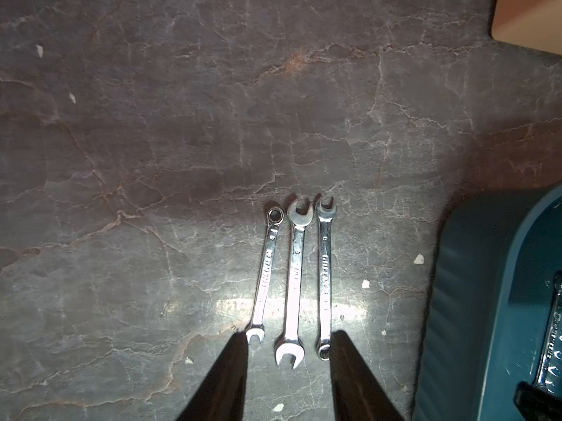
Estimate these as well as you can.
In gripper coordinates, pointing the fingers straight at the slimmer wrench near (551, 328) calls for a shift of 9.5 inches to the right and 4.0 inches down.
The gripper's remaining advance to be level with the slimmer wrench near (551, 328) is 3.3 inches.
